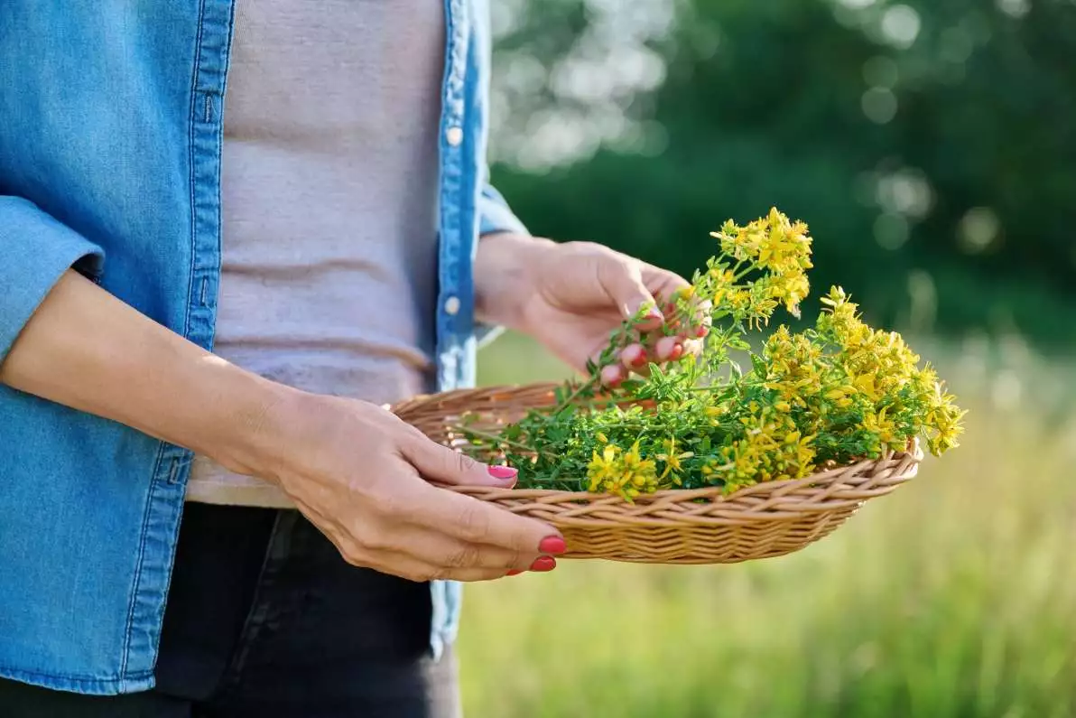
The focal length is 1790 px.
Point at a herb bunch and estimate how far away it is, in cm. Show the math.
Pixel: (728, 398)
Edges: (477, 450), (917, 355)
Size in pixels = √((917 − 477)² + (450 − 355)²) = 450 px
Actual size ≈ 27.9 cm
Depth = focal length × actual size / size in pixels = 1790 × 27.9 / 450 = 111.0 cm
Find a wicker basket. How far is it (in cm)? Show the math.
Pixel: (664, 509)
Edges: (397, 414), (913, 475)
Size in pixels = √((913 − 397)² + (475 − 414)²) = 520 px
Actual size ≈ 30.0 cm
Depth = focal length × actual size / size in pixels = 1790 × 30.0 / 520 = 103.3 cm
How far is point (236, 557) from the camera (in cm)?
114.3
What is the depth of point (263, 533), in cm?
114.8
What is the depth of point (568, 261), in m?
1.261
